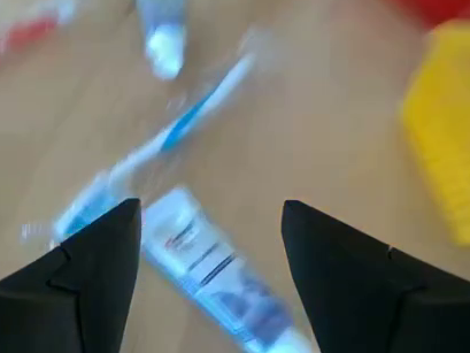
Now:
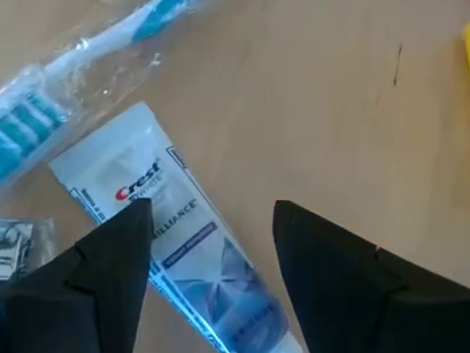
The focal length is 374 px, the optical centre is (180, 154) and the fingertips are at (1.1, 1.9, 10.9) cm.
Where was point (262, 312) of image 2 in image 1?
[274, 311]
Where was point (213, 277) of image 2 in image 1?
[236, 289]
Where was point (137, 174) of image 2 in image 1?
[178, 230]
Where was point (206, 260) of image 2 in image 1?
[230, 278]
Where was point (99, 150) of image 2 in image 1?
[153, 217]
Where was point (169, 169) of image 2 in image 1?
[200, 225]
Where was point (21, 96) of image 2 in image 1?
[97, 190]
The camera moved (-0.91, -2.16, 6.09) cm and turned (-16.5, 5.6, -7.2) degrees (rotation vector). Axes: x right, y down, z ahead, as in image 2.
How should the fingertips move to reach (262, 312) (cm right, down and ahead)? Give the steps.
In image 1: (274, 311)
Lens distortion: small
Corrected for the turn = (274, 311) rotated by (16.5, -5.6, 7.2) degrees = (218, 201)
Disparity in y = 201 − 312 = -111 px
Pixels from centre = 201 − 154 = 47 px
Depth = (focal length × move down − pixels from centre × move ahead) / disparity = (374 × (-2.16) − 47 × 6.09) / (-111) = (-807.84 − 286.23) / (-111) = -1094.07 / (-111) = 9.9 cm
Right of the camera = (x − centre x) × depth / focal length = (262 − 180) × 9.9 / 374 = 2.2 cm
Down from the camera = (y − centre y) × depth / focal length = (312 − 154) × 9.9 / 374 = 4.2 cm
From the fingertips = (right, down, depth) − fingertips = (2.2, 4.2, 9.9) − (1.1, 1.9, 10.9) = (1.1, 2.3, -1.0) cm
Between the fingers? maybe
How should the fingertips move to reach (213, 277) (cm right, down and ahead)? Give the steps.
In image 1: (236, 289)
Lens distortion: small
Corrected for the turn = (236, 289) rotated by (16.5, -5.6, 7.2) degrees = (187, 179)
Disparity in y = 179 − 277 = -98 px
Pixels from centre = 179 − 154 = 25 px
Depth = (focal length × move down − pixels from centre × move ahead) / disparity = (374 × (-2.16) − 25 × 6.09) / (-98) = (-807.84 − 152.25) / (-98) = -960.09 / (-98) = 9.8 cm
Right of the camera = (x − centre x) × depth / focal length = (213 − 180) × 9.8 / 374 = 0.9 cm
Down from the camera = (y − centre y) × depth / focal length = (277 − 154) × 9.8 / 374 = 3.2 cm
From the fingertips = (right, down, depth) − fingertips = (0.9, 3.2, 9.8) − (1.1, 1.9, 10.9) = (-0.2, 1.3, -1.1) cm
Between the fingers? yes
